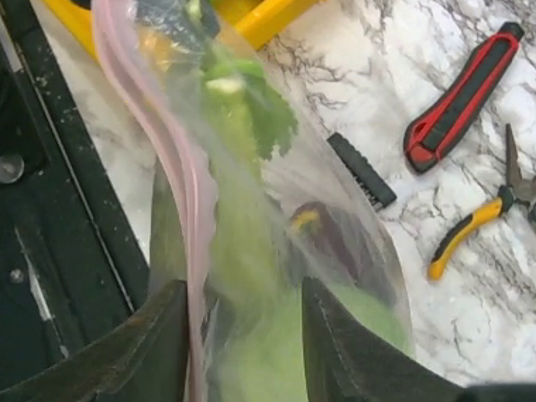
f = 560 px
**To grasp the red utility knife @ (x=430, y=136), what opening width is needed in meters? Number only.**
0.032

